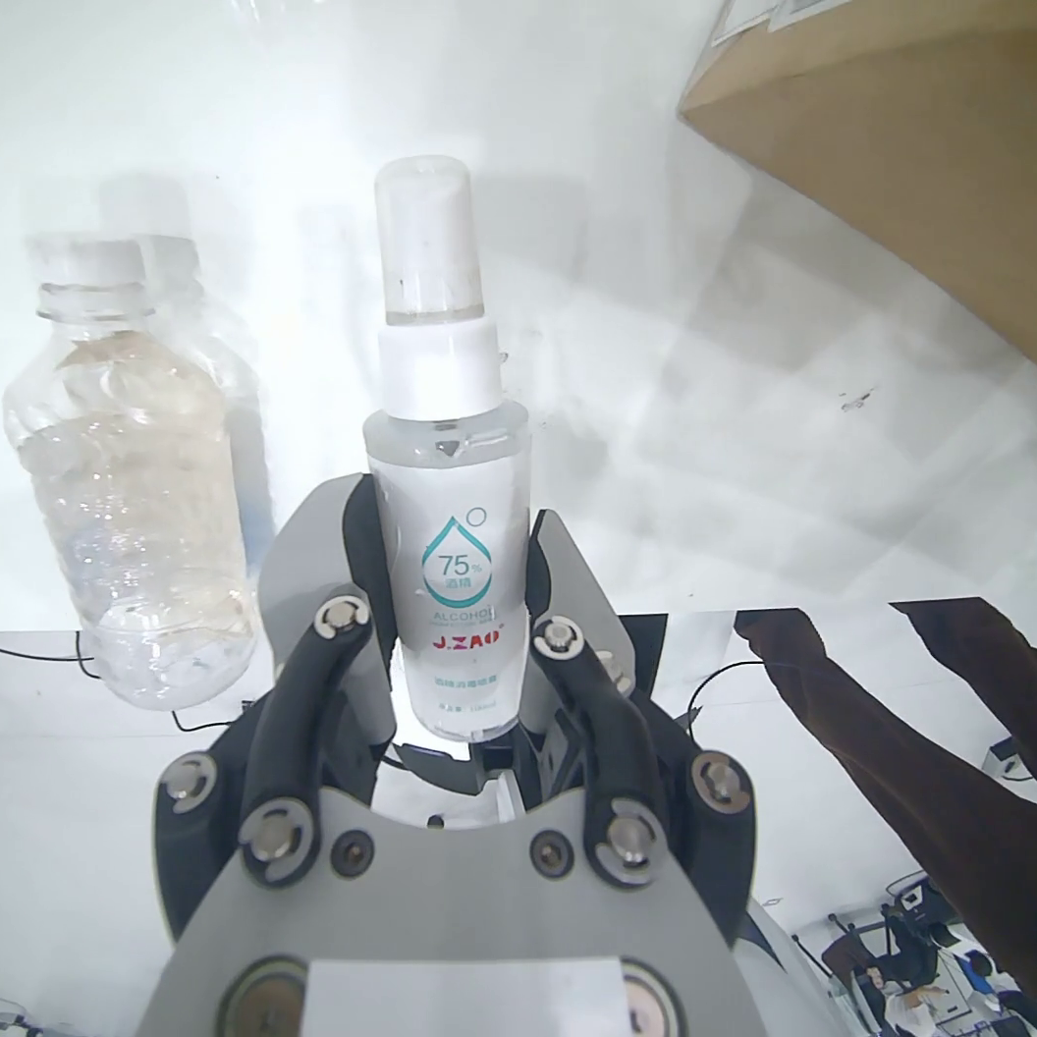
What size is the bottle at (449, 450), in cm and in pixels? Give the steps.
Actual size ≈ 14.0 cm
Opposite edges: (400, 160), (498, 734)
Size in pixels = √((498 - 400)² + (734 - 160)²) = 582 px
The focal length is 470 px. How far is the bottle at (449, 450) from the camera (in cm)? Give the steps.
Distance from the camera = focal length · actual size / size in pixels = 470 · 14.0 / 582 = 11.3 cm
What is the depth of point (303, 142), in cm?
14.5
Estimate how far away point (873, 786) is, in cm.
70.2
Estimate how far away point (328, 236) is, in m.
0.16
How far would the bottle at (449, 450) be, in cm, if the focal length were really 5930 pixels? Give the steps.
Distance from the camera = focal length · actual size / size in pixels = 5930 · 14.0 / 582 = 142.6 cm
